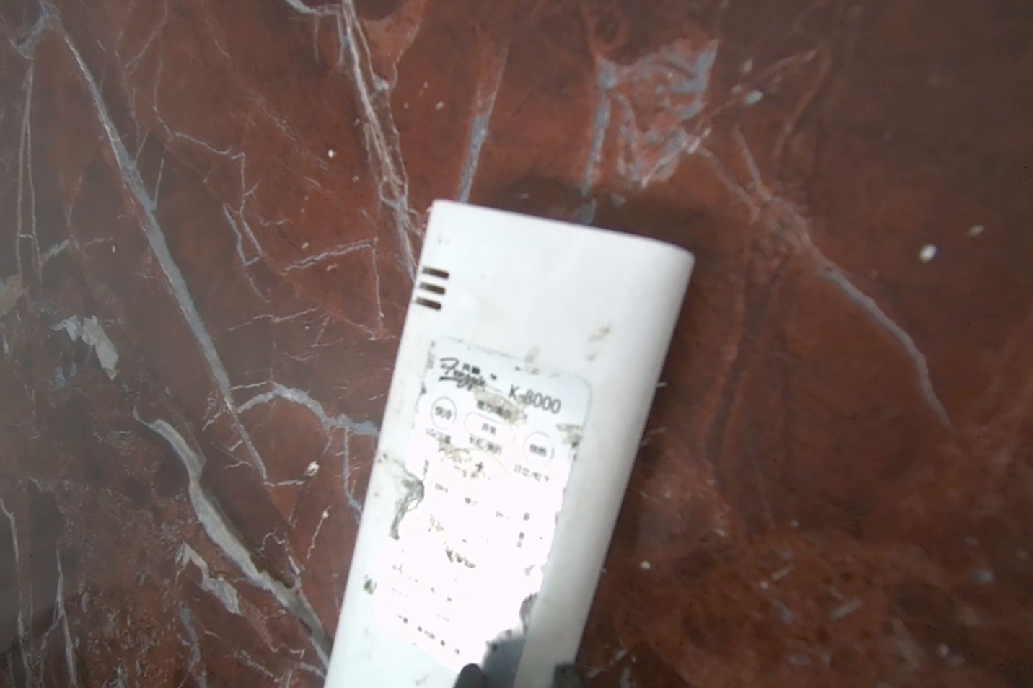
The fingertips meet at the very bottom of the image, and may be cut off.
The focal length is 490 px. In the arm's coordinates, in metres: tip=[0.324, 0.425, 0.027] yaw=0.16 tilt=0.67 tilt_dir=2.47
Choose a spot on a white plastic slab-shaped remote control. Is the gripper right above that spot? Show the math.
White plastic slab-shaped remote control: at (543, 309)
Going straight down, the gripper lands at: (508, 686)
Gap right in the image ≈ 0.009 m
Gap up in the image ≈ 0.067 m
Image right, in the arm's axes = (cos(yaw), sin(yaw)) = (cos(0.16), sin(0.16)) = (0.987, 0.159)
Image up, in the arm's axes = (-sin(yaw), cos(yaw)) = (-0.159, 0.987)
Move = gap right × image right + gap up × image up = 0.009 × (0.987, 0.159) + 0.067 × (-0.159, 0.987) = (-0.002, 0.068) m
Goal = tip + move = (0.324, 0.425) + (-0.002, 0.068) = (0.322, 0.493) m
Length of the move = √((-0.002)² + 0.068²) = 0.068 m
Lined up (within 0.02 m)? 0.068 ≥ 0.02, so no
